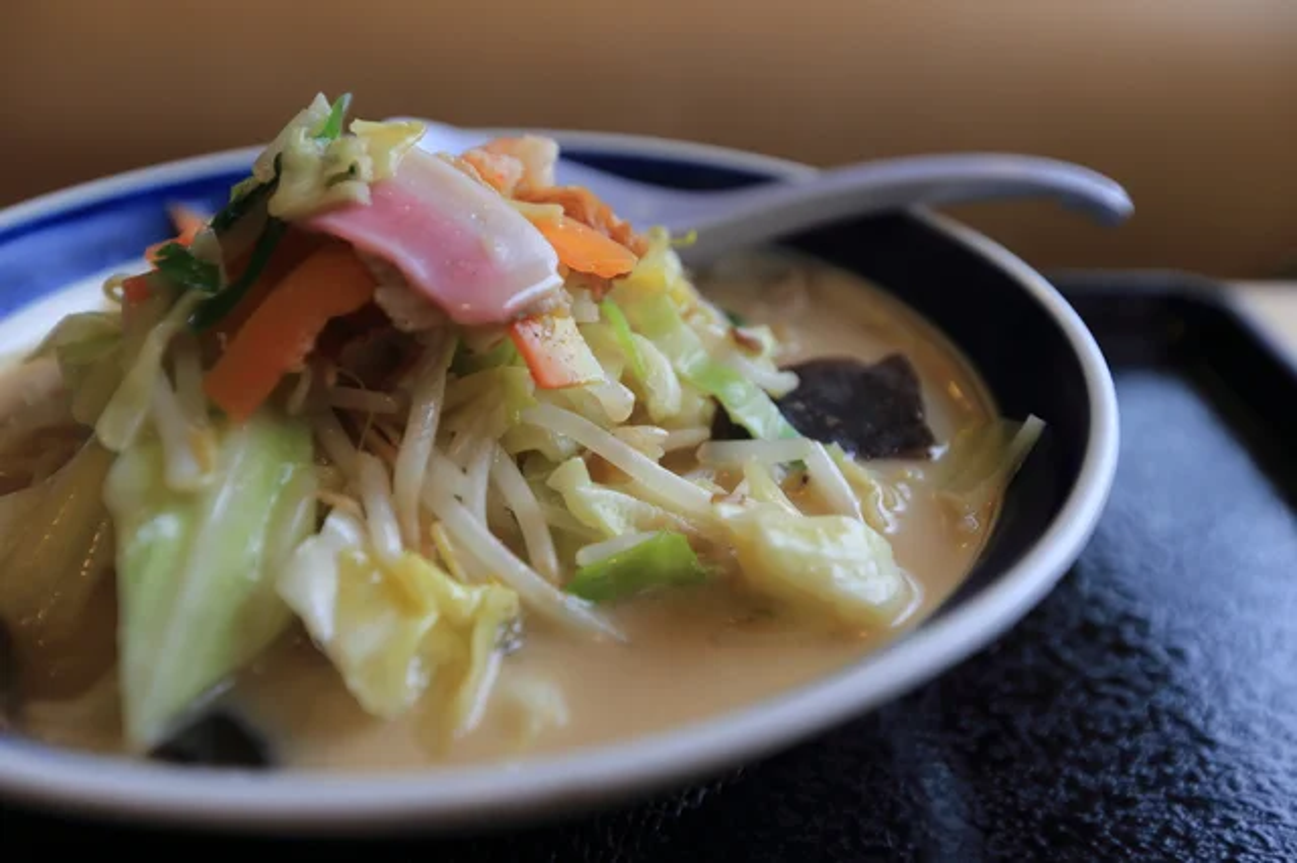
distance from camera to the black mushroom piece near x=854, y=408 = 31.3 cm
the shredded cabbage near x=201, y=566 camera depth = 23.2 cm
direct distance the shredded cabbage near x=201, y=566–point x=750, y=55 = 28.0 cm
